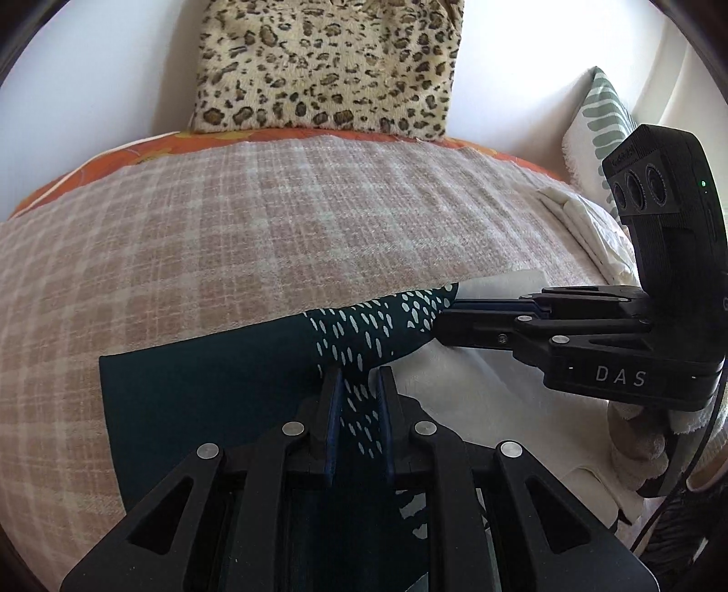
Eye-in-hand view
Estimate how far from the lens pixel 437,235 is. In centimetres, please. 20.9 cm
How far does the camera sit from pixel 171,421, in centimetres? 9.2 cm
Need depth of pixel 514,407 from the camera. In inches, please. 5.1 in
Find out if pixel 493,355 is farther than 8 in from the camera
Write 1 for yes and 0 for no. 0
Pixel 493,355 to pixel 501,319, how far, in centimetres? 3.8 cm
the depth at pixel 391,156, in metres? 0.281 m
